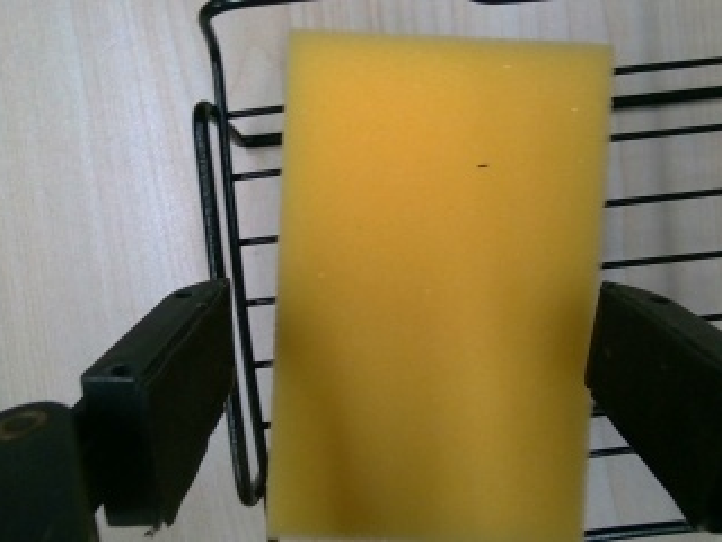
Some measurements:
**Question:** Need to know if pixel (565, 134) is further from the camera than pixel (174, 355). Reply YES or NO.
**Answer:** YES.

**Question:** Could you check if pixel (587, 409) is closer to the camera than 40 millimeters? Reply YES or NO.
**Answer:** NO.

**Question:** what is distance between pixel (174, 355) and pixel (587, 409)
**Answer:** 83 millimeters.

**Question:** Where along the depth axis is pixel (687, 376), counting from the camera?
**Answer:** 69 millimeters.

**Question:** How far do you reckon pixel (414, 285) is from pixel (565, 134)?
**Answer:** 45 millimeters.

